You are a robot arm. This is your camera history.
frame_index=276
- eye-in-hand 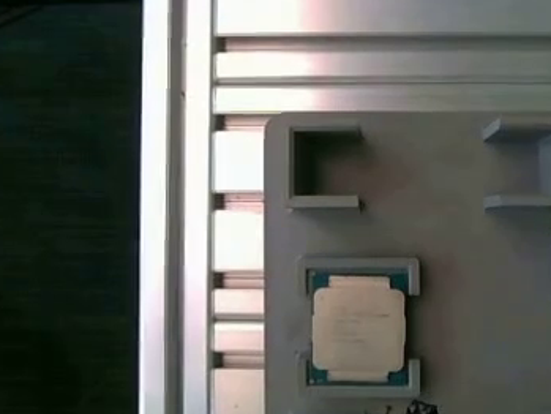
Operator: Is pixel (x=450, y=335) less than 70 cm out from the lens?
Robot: yep
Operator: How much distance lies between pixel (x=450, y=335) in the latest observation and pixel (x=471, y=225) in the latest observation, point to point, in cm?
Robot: roughly 5 cm
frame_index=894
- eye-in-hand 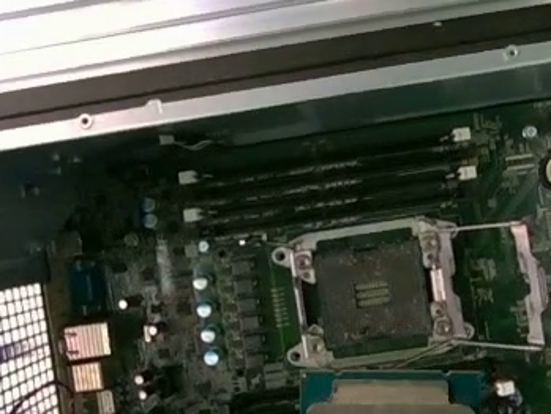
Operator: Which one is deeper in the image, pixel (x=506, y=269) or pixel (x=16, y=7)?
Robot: pixel (x=16, y=7)
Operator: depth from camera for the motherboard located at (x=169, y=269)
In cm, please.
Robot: roughly 36 cm
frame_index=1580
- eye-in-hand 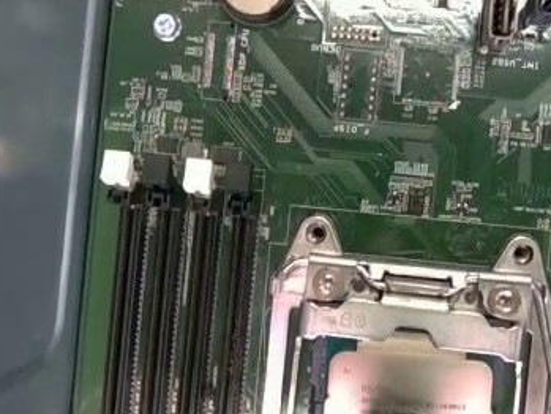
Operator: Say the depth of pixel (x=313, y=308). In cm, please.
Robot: roughly 17 cm
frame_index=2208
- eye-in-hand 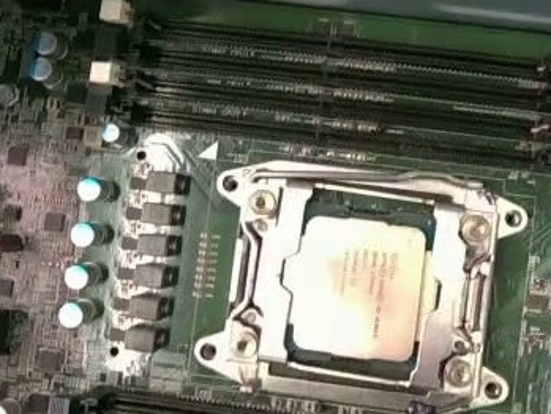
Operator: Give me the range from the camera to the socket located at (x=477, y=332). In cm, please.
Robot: roughly 20 cm
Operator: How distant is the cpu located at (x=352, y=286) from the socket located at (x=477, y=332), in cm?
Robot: roughly 4 cm
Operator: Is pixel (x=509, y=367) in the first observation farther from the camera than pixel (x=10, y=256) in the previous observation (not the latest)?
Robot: yep
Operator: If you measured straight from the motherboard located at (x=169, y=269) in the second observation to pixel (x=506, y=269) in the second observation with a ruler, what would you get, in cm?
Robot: roughly 19 cm
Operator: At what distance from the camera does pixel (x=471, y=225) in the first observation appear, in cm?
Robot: roughly 30 cm
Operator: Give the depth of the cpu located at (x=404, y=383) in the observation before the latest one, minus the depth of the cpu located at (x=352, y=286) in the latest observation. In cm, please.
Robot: -4 cm
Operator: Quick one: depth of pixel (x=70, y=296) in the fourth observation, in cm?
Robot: roughly 22 cm
